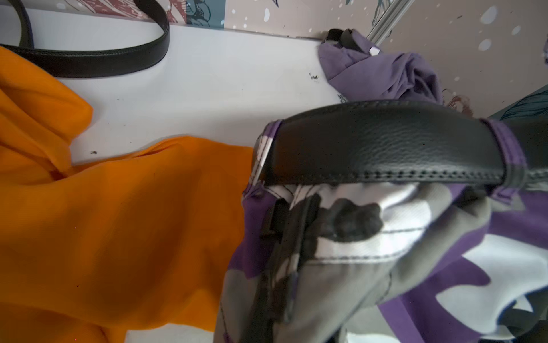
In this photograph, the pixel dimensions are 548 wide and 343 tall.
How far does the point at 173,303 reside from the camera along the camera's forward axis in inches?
7.54

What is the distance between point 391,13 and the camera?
2.161 ft

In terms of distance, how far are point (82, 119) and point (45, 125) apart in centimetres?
3.2

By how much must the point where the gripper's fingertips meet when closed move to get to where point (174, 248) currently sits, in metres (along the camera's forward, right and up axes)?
(0.120, -0.110, -0.034)

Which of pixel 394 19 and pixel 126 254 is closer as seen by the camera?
pixel 126 254

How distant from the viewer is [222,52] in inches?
16.18

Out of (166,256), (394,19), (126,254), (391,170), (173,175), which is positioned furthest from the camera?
(394,19)

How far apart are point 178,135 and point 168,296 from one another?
0.20 metres

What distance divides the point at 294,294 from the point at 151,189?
0.704 feet

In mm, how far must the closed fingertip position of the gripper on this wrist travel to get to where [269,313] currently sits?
30

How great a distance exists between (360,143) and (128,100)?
340 millimetres

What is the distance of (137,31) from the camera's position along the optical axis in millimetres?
354

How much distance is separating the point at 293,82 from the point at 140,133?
33.1cm

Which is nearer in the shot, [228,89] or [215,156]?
[215,156]

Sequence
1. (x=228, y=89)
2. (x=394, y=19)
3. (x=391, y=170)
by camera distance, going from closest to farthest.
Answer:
1. (x=391, y=170)
2. (x=228, y=89)
3. (x=394, y=19)

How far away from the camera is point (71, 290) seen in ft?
0.48

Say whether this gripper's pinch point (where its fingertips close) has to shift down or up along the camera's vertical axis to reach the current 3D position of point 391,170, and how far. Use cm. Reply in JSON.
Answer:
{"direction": "up", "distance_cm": 5.0}

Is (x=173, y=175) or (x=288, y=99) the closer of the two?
(x=173, y=175)

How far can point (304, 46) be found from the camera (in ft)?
1.80

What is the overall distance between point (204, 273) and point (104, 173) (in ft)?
0.47

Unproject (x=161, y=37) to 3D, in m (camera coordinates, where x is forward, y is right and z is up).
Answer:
(0.318, -0.184, 0.202)

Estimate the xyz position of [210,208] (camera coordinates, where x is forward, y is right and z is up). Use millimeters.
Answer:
(256, -83, -50)

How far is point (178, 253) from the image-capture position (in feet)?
0.71

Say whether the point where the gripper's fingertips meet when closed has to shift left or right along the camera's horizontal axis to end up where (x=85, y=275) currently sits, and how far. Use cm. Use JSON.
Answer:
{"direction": "left", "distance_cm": 14.8}

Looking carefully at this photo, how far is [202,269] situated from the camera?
0.709 ft

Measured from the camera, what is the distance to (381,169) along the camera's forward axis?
65mm

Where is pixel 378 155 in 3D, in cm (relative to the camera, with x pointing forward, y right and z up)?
(6.6, 3.6, 0.4)
